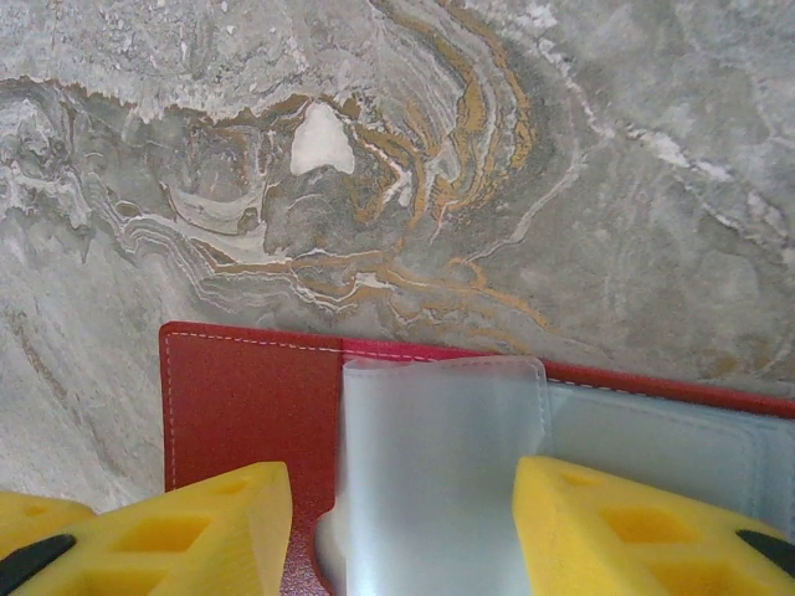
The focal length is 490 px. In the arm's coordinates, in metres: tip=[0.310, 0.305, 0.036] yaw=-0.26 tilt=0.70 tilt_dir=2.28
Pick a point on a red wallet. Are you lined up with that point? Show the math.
Red wallet: pixel (250, 394)
Going straight down, the gripper lands at: (438, 459)
Error right in the image ≈ -0.054 m
Error up in the image ≈ 0.008 m
Image right, in the arm's axes = (cos(yaw), sin(yaw)) = (cos(-0.26), sin(-0.26)) = (0.966, -0.257)
Image up, in the arm's axes = (-sin(yaw), cos(yaw)) = (0.257, 0.966)
Move = error right × image right + error up × image up = -0.054 × (0.966, -0.257) + 0.008 × (0.257, 0.966) = (-0.050, 0.022) m
Goal = tip + move = (0.310, 0.305) + (-0.050, 0.022) = (0.260, 0.327) m
Distance to move = √((-0.050)² + 0.022²) = 0.055 m
Lined up (within 0.02 m)? 0.055 ≥ 0.02, so no
